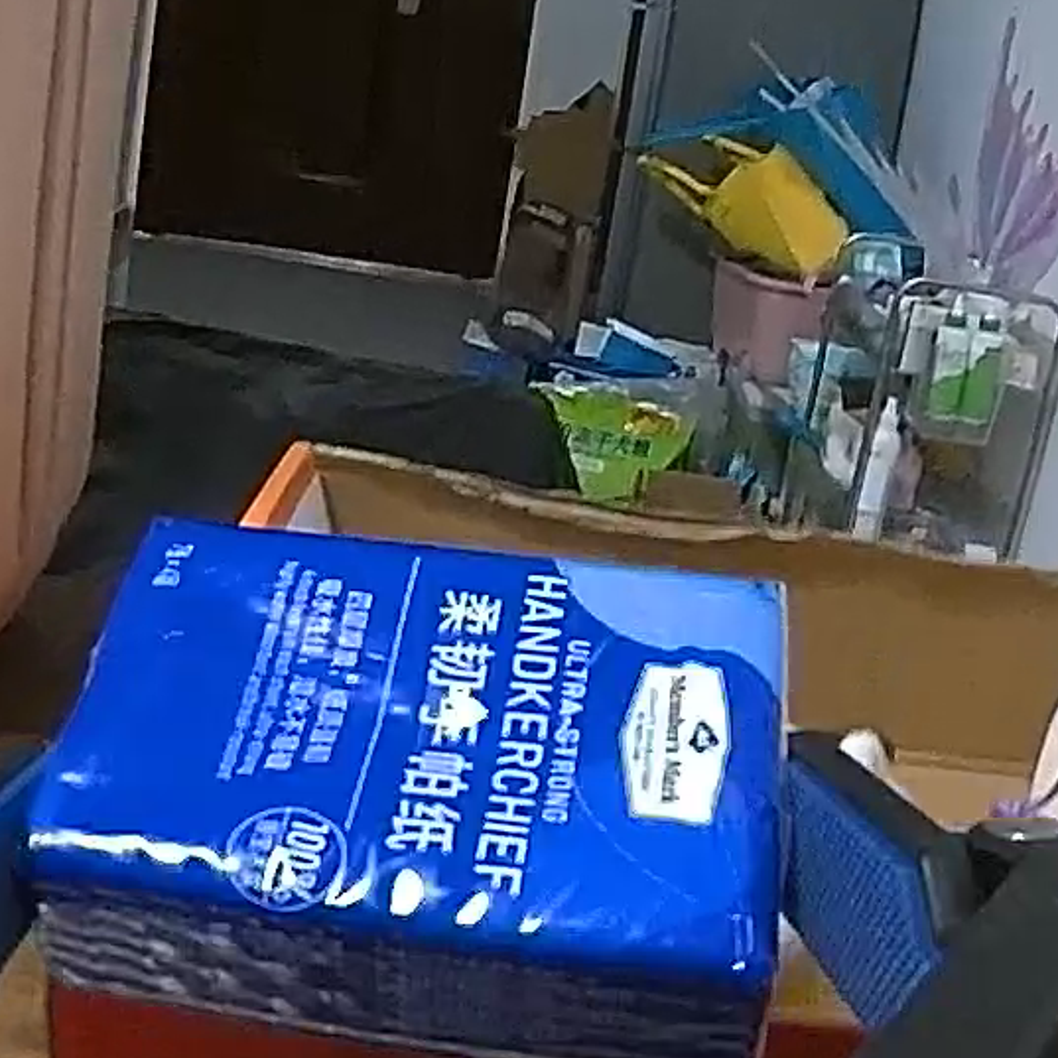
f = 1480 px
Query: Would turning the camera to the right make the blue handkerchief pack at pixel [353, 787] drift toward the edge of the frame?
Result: yes
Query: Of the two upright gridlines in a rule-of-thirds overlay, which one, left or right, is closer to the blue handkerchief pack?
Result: left
